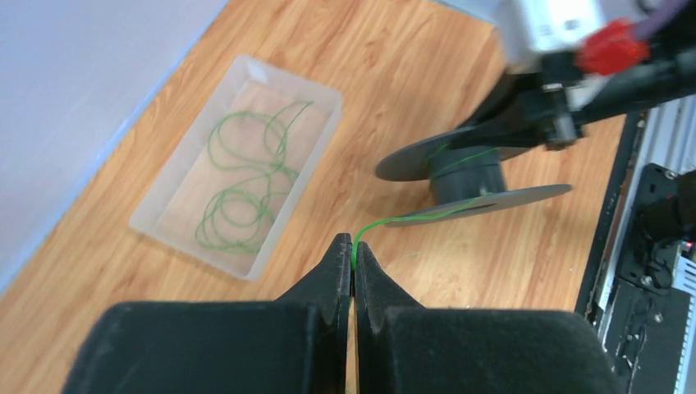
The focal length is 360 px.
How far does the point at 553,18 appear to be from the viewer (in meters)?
0.176

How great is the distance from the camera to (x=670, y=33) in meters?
0.206

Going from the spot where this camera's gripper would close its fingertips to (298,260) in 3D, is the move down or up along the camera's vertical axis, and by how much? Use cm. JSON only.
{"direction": "down", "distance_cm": 6.5}

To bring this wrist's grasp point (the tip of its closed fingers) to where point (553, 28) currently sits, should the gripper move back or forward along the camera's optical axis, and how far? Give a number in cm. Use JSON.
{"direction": "forward", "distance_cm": 2.6}

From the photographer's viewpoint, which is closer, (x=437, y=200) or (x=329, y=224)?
(x=437, y=200)

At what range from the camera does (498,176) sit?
14.22 inches

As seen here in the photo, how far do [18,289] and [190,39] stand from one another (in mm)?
440

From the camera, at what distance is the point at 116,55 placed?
0.479 m

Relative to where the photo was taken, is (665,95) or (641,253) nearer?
(665,95)

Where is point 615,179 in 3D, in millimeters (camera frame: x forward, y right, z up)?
(555, 414, 34)

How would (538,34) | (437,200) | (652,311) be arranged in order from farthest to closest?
1. (652,311)
2. (437,200)
3. (538,34)

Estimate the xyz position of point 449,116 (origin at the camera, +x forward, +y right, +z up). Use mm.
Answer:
(574, 154, 137)

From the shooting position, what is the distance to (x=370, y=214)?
1.702ft

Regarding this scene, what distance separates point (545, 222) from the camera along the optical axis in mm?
525

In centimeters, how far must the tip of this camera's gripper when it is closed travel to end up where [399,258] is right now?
36.3

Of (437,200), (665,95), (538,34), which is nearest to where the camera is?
(538,34)

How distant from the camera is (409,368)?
3.1cm

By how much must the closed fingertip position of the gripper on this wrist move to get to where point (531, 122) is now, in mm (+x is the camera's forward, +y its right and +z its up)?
(88, 120, 71)

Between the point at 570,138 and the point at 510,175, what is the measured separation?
333mm

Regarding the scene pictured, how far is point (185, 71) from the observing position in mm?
579

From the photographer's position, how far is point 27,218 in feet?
1.520

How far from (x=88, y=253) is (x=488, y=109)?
1.762 ft

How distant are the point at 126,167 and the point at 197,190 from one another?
11.6 cm

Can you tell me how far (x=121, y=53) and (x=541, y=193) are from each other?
1.817 ft

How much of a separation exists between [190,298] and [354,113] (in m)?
0.361

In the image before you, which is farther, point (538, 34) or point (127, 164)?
point (127, 164)

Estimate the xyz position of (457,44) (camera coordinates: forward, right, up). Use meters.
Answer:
(0.618, 0.181, 0.273)
